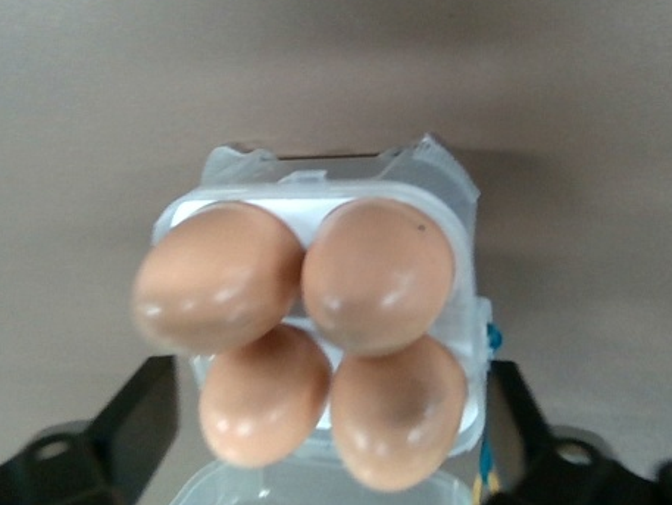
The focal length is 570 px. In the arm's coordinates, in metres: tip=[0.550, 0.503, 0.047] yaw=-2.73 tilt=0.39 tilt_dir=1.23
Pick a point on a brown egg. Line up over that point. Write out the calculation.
Brown egg: at (397, 402)
Spot straight below the gripper: (341, 366)
Error right in the image ~ 0.018 m
Error up in the image ~ -0.003 m
Image right, in the arm's axes = (cos(yaw), sin(yaw)) = (cos(-2.73), sin(-2.73)) = (-0.916, -0.400)
Image up, in the arm's axes = (-sin(yaw), cos(yaw)) = (0.400, -0.916)
Move = error right * image right + error up * image up = 0.018 * (-0.916, -0.400) + (-0.003) * (0.400, -0.916) = (-0.018, -0.004) m
Goal = tip + move = (0.550, 0.503) + (-0.018, -0.004) = (0.532, 0.499) m
Distance to move = sqrt((-0.018)**2 + (-0.004)**2) = 0.018 m
Already lined up (within 0.02 m)? 0.018 < 0.02, so yes
